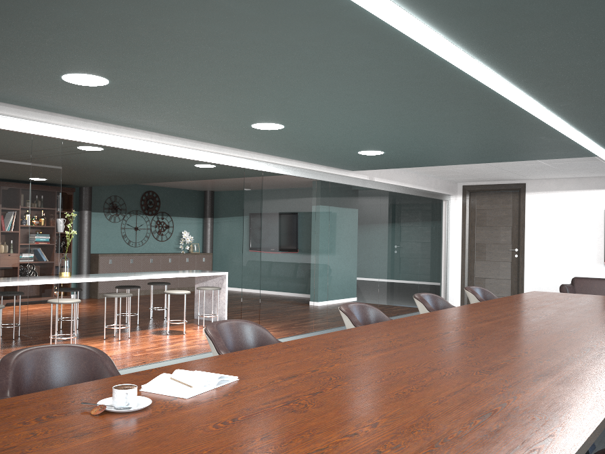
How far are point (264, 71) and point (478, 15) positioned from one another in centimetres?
117

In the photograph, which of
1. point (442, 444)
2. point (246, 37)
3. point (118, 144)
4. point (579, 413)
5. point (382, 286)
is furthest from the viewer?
point (382, 286)

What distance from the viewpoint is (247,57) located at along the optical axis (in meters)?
2.85

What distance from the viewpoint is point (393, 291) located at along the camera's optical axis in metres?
8.63

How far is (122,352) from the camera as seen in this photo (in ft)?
19.7

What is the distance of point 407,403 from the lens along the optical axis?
68.9 inches

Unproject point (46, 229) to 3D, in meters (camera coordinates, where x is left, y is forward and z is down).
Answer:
(1.85, 4.29, 0.02)

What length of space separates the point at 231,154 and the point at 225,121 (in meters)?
1.31

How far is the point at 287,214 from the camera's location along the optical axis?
21.6 ft

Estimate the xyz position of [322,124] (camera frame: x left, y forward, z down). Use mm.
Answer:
(-148, 4480, -761)

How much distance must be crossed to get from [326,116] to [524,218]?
645 cm

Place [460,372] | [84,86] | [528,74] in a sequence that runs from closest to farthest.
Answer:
[460,372] → [528,74] → [84,86]

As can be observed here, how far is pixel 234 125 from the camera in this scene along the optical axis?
4566mm

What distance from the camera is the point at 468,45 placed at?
2.62 metres

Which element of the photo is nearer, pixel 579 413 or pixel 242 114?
pixel 579 413

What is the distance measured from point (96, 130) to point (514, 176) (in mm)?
6614

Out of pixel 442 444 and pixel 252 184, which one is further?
pixel 252 184

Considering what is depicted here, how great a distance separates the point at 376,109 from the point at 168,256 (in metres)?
9.08

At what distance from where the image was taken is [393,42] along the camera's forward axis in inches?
102

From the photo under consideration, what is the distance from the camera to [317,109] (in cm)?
397

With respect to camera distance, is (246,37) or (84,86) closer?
(246,37)

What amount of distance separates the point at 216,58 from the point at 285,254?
12.7 feet

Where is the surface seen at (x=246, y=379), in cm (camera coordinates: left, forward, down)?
(19, 200, 51)
